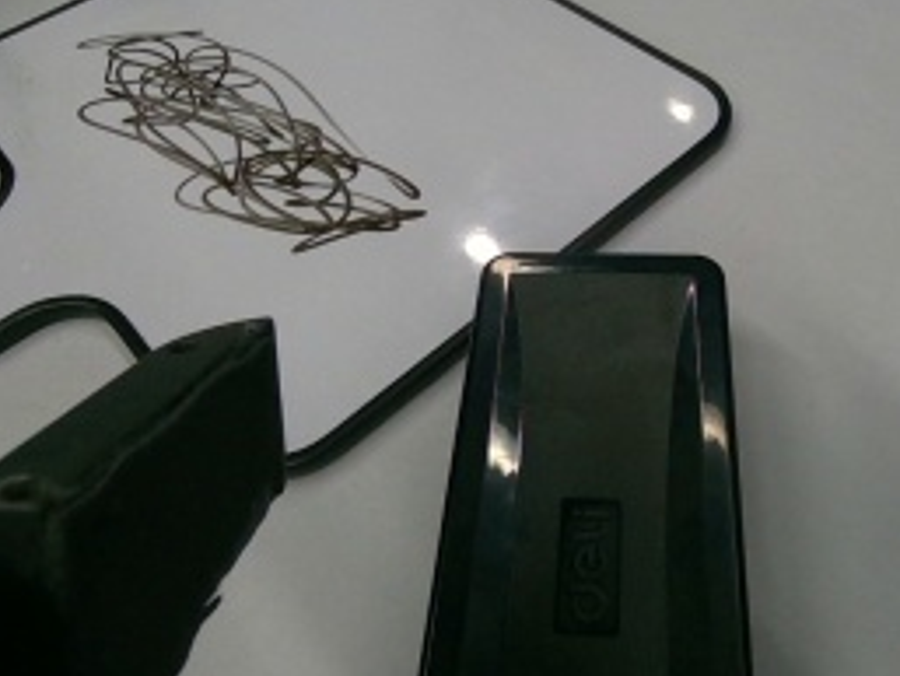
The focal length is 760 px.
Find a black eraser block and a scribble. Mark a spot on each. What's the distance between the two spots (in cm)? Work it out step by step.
Black eraser block: at (590, 597), depth ≈ 11.4 cm
Scribble: at (194, 103), depth ≈ 22.4 cm
Offset in the image plane ≈ 15.2 cm
Depth offset = 22.4 - 11.4 = 11.0 cm
Straight-line distance = √(offset in the image plane² + depth offset²) = √(15.2² + 11.0²) = 18.8 cm
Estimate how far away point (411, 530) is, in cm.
14.7
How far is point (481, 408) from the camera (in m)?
0.134
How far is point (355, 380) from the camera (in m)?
0.165
